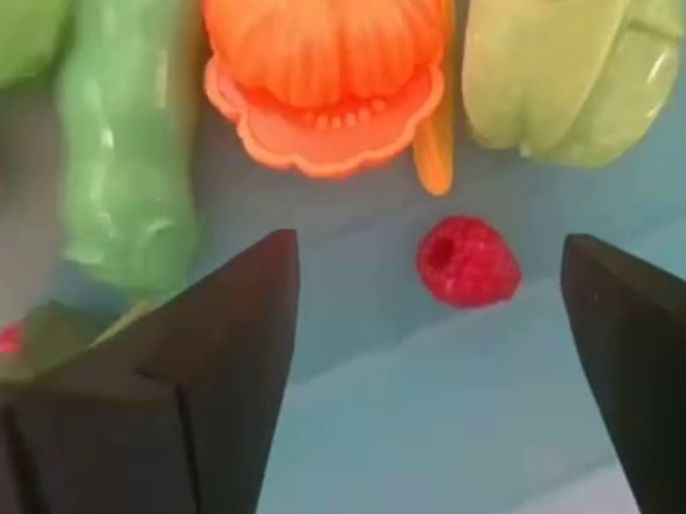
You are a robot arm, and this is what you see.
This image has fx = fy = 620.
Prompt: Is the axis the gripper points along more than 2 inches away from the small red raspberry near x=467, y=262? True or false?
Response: false

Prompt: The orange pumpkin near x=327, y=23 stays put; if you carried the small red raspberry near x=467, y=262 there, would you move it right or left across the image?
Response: left

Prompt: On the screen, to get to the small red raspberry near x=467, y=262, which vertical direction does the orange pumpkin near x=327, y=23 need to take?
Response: down

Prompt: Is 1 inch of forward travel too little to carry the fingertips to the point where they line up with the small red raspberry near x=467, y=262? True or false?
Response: true

